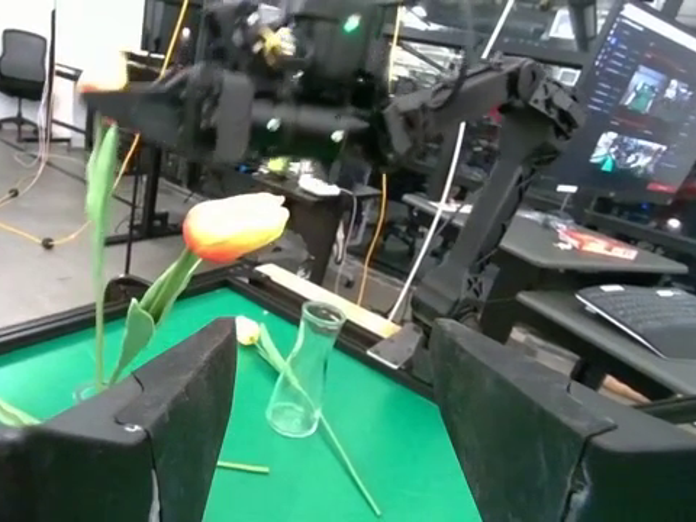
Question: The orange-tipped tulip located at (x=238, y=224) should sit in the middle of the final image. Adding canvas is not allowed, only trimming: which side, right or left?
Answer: right

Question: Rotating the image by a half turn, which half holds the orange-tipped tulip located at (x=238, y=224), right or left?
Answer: right

